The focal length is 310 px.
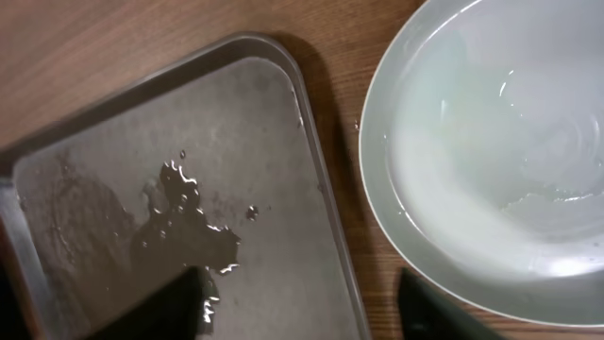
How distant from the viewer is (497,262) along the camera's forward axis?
18.3 cm

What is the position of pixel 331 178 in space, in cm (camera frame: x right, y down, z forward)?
(2.3, 0.7, 21.6)

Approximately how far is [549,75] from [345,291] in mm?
183

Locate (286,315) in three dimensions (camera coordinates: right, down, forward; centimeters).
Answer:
(-1.0, 11.9, 24.7)

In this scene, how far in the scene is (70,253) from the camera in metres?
0.339

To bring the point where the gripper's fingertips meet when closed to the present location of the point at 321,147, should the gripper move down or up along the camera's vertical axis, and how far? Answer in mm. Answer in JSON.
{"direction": "up", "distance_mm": 50}

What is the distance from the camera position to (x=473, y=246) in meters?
0.186

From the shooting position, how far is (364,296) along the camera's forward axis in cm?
22.1

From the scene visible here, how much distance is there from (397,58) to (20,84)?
1.280 ft

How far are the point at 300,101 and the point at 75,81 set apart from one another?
0.239 m

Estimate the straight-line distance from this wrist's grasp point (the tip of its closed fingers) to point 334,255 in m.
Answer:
0.134

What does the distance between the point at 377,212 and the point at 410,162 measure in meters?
0.040

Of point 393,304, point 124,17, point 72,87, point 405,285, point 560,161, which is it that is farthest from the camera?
point 72,87

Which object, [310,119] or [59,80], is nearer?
[310,119]

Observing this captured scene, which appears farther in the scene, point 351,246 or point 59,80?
point 59,80

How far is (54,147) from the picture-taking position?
1.046 ft

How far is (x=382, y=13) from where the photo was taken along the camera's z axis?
0.189 metres

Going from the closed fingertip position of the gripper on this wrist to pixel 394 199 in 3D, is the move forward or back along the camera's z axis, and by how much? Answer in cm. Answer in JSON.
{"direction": "forward", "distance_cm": 9.6}

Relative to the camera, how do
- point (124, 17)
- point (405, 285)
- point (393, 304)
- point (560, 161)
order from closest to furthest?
point (405, 285) → point (560, 161) → point (393, 304) → point (124, 17)

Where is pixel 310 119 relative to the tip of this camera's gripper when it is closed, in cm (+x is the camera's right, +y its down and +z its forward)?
(0.8, -6.7, 10.8)

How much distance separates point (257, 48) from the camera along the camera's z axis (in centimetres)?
21.4

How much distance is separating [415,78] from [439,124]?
30mm

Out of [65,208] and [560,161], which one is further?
[65,208]

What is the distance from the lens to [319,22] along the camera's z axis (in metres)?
0.203

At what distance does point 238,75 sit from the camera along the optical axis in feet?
0.748

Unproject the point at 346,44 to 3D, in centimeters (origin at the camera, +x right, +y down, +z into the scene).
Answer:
(3.1, -8.1, 19.9)

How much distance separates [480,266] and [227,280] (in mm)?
192
